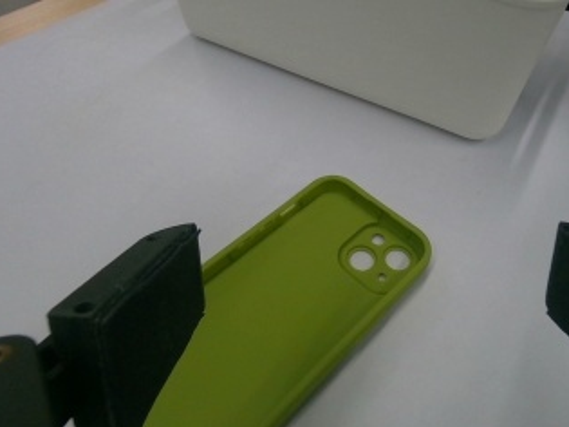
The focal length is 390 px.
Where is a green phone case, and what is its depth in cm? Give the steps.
Position in the image: (300, 294)
Endpoints: (207, 262), (328, 374)
Apparent span = √((328 − 207)² + (374 − 262)²) = 165 px
Real span ≈ 7.7 cm
Distance from the camera = focal length × real span / apparent span = 390 × 7.7 / 165 = 18.2 cm
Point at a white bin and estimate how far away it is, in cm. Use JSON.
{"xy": [434, 58], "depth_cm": 22.1}
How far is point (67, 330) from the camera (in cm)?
5.9
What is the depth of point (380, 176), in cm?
23.5
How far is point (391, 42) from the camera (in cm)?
22.8
